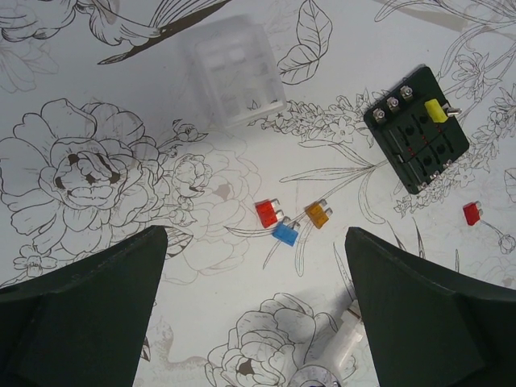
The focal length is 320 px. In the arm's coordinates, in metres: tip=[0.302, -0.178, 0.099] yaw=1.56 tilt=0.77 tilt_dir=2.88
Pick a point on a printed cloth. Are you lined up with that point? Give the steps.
Printed cloth: pixel (121, 105)
Going straight down, the gripper lands at: (222, 201)
Error right in the image ~ -0.068 m
Error up in the image ~ 0.069 m
Image right, in the arm's axes = (cos(yaw), sin(yaw)) = (cos(1.56), sin(1.56)) = (0.011, 1.000)
Image up, in the arm's axes = (-sin(yaw), cos(yaw)) = (-1.000, 0.011)
Move = error right * image right + error up * image up = -0.068 * (0.011, 1.000) + 0.069 * (-1.000, 0.011) = (-0.070, -0.067) m
New position = tip + move = (0.302, -0.178) + (-0.070, -0.067) = (0.232, -0.245) m
Length of the move = sqrt((-0.070)**2 + (-0.067)**2) = 0.097 m
Lined up (within 0.02 m)? 0.097 >= 0.02, so no
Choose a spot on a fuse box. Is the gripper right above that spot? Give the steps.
Fuse box: pixel (415, 129)
Going straight down, the gripper lands at: (222, 201)
Error right in the image ~ 0.150 m
Error up in the image ~ 0.054 m
Image right, in the arm's axes = (cos(yaw), sin(yaw)) = (cos(1.56), sin(1.56)) = (0.011, 1.000)
Image up, in the arm's axes = (-sin(yaw), cos(yaw)) = (-1.000, 0.011)
Move = error right * image right + error up * image up = 0.150 * (0.011, 1.000) + 0.054 * (-1.000, 0.011) = (-0.052, 0.151) m
New position = tip + move = (0.302, -0.178) + (-0.052, 0.151) = (0.250, -0.027) m
Length of the move = sqrt((-0.052)**2 + 0.151**2) = 0.160 m
Lined up (within 0.02 m)? 0.160 >= 0.02, so no
